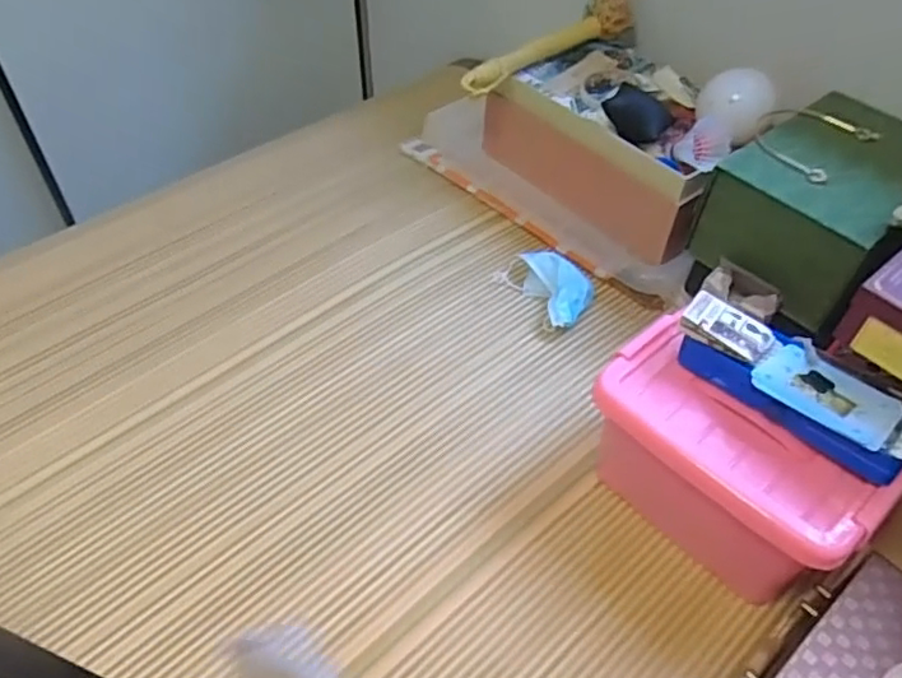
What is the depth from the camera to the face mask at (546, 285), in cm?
96.2
